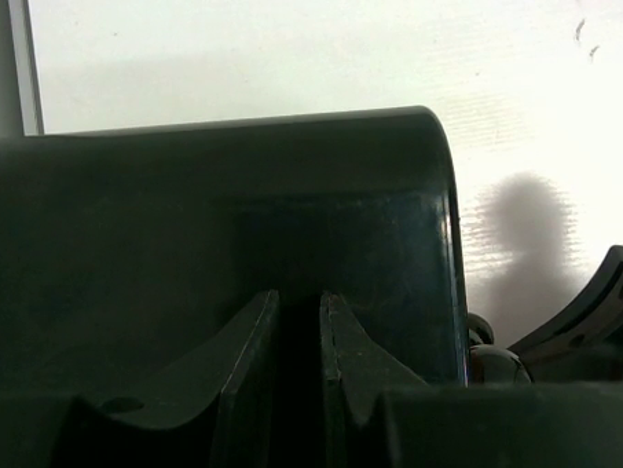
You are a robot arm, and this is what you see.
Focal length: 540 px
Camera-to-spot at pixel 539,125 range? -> 0.335m
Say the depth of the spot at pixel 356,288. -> 0.149m
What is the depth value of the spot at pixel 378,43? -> 0.337m
